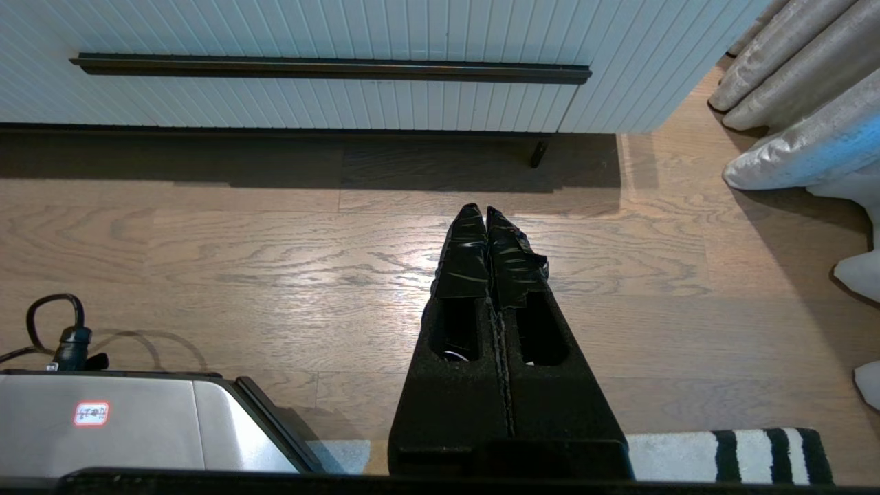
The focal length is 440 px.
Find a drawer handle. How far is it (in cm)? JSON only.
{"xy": [330, 67], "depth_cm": 51.3}
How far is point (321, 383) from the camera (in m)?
0.67
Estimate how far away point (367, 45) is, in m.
0.49
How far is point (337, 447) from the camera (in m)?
0.65
